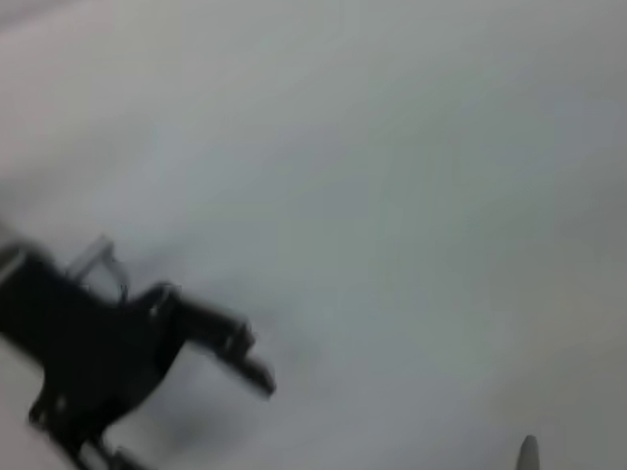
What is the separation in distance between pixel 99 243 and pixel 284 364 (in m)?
0.174

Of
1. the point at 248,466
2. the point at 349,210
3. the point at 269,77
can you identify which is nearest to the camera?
the point at 248,466

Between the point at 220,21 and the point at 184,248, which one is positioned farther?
the point at 220,21

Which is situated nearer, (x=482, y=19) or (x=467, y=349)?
(x=467, y=349)

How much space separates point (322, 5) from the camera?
725 millimetres

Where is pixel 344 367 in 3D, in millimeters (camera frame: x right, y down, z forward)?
(17, 74, 496)

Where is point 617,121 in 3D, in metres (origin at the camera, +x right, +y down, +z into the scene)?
(0.195, -0.073, 0.553)

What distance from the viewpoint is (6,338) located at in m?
0.432

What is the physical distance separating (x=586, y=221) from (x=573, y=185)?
30 millimetres

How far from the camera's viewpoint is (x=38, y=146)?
2.317ft

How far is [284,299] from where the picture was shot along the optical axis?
21.22 inches

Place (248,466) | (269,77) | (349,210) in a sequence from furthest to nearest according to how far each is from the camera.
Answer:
(269,77), (349,210), (248,466)

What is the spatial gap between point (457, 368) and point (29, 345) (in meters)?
0.216

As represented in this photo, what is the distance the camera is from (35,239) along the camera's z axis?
63.7 cm

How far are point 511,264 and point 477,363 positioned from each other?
6.8cm

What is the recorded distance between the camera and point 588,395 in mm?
443

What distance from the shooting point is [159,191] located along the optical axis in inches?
24.95

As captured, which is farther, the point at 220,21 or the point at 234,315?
the point at 220,21

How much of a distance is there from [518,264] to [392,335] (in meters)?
0.085

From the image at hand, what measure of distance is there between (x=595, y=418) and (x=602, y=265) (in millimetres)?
95

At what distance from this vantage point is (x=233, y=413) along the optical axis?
0.498 m

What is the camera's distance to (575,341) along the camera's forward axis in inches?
18.27

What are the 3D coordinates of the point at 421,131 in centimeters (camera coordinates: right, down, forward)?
(7.4, -7.1, 59.8)
